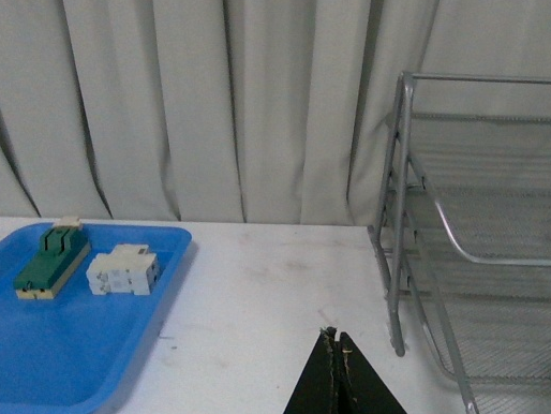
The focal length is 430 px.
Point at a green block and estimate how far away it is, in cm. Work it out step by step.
Pixel: (51, 268)
Endpoints: (24, 299), (80, 224)
Apparent span = √((80 − 24)² + (299 − 224)²) = 94 px
Real span ≈ 12.2 cm
Depth = focal length × real span ÷ apparent span = 430 × 12.2 ÷ 94 = 55.8 cm
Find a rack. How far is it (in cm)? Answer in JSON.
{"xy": [402, 215], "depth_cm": 44.4}
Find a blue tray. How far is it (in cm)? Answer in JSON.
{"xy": [11, 348], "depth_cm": 46.3}
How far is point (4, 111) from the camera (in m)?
0.605
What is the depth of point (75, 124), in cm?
61.9
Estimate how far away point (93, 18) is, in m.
0.534
